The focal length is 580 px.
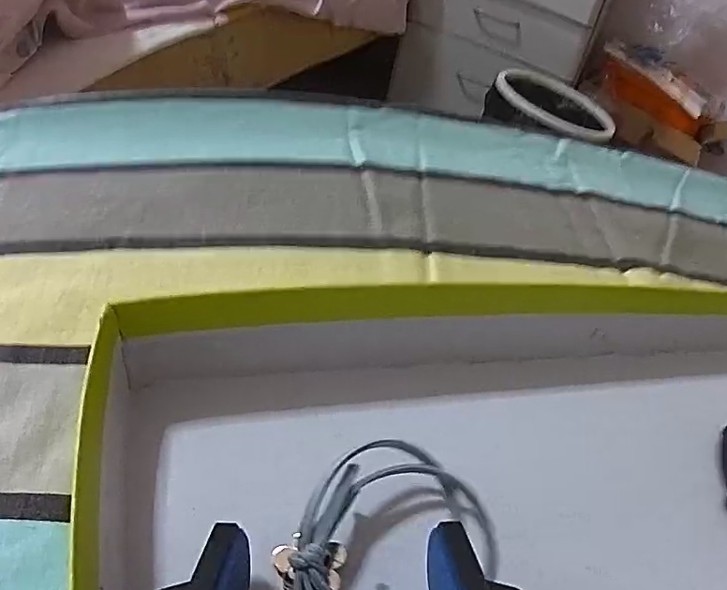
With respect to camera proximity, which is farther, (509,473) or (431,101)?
(431,101)

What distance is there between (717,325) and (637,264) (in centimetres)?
5.5

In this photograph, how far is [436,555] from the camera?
10.7 centimetres

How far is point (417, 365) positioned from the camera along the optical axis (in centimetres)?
17.6

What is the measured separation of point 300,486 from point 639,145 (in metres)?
1.402

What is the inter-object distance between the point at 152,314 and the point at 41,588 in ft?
0.248

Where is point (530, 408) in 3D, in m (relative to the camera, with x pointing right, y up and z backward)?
(0.053, -0.035, -0.174)

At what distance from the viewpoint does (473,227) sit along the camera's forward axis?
24.1 centimetres

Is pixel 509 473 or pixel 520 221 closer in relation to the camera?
pixel 509 473

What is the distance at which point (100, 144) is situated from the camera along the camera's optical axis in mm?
238

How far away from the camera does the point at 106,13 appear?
2.021 ft

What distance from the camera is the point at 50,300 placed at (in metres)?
0.174

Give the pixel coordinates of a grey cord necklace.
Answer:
(318,562)

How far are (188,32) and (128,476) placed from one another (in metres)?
0.721

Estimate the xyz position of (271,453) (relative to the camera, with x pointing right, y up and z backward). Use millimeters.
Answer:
(-25, -42, -149)

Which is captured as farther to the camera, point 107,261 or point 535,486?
point 107,261

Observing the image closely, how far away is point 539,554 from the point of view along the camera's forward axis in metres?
0.139

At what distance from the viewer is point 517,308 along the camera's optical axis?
17.4 centimetres
